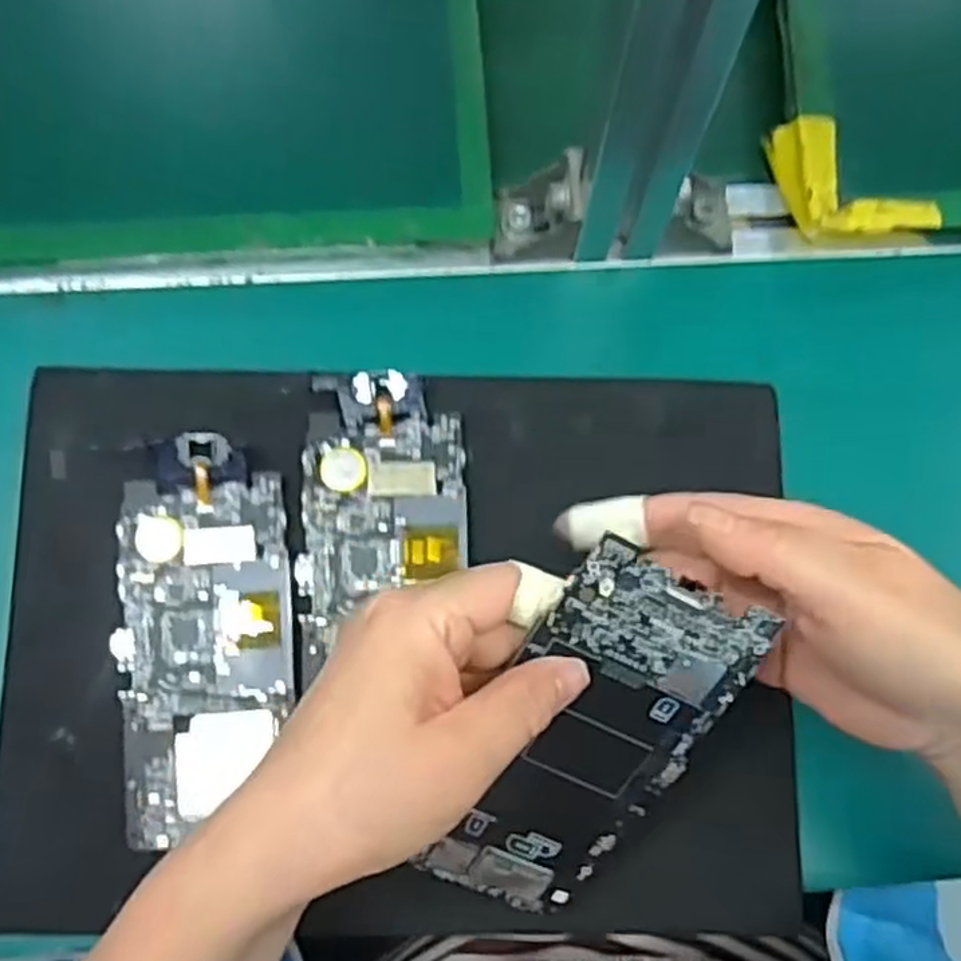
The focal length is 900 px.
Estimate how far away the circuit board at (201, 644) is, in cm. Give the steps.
Endpoints: (182, 433), (198, 825)
Actual size ≈ 17.2 cm
Size in the image = √((198 - 182)² + (825 - 433)²) = 392 px
Depth = focal length · actual size / size in the image = 900 · 17.2 / 392 = 39.5 cm
